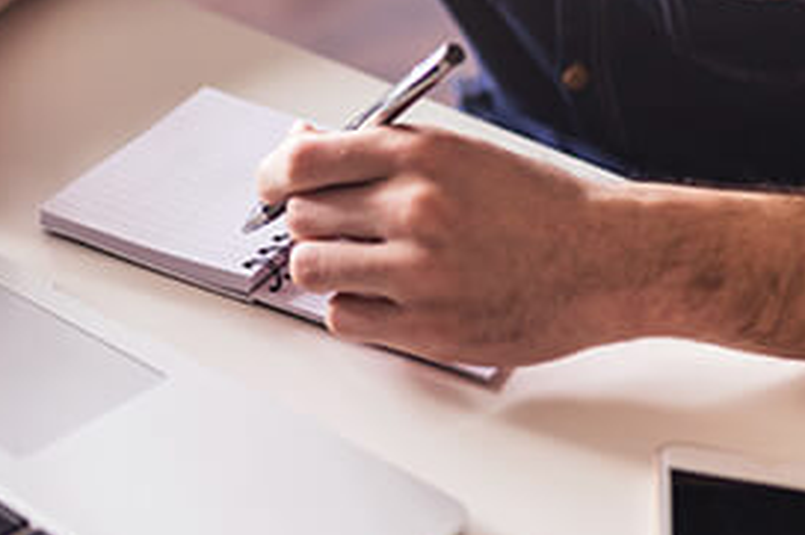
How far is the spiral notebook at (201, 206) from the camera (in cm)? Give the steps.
Endpoints: (40, 208), (328, 309)
True span ≈ 15.0 cm
Span in the image = √((328 − 40)² + (309 − 208)²) = 305 px
Focal length ≈ 1790 px
Depth = focal length × true span / span in the image = 1790 × 15.0 / 305 = 88.0 cm
